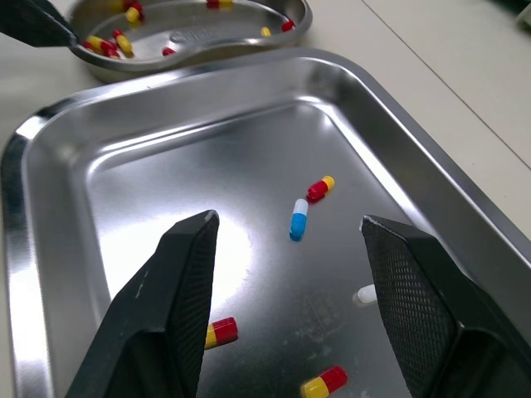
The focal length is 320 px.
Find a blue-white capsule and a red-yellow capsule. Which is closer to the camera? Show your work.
Blue-white capsule: pixel (297, 228), depth ≈ 17.2 cm
Red-yellow capsule: pixel (221, 332), depth ≈ 13.8 cm
Compare the depths: 13.8 < 17.2
Closer to the camera: red-yellow capsule
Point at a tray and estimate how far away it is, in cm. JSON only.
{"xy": [233, 137], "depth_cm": 21.4}
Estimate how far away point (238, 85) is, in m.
0.210
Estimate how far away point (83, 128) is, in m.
0.178
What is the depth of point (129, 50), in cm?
24.9
